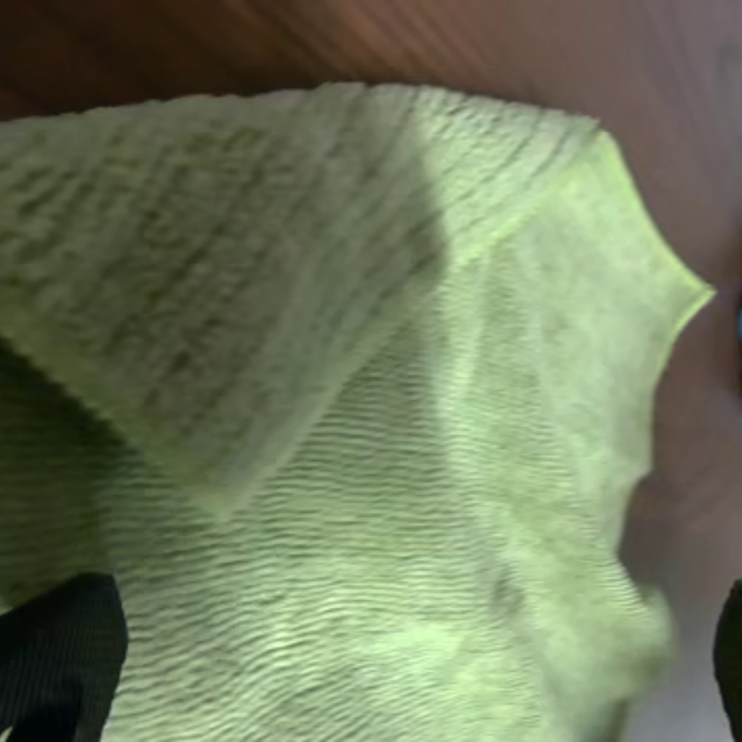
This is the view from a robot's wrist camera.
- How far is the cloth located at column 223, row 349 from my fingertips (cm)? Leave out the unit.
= 4.6
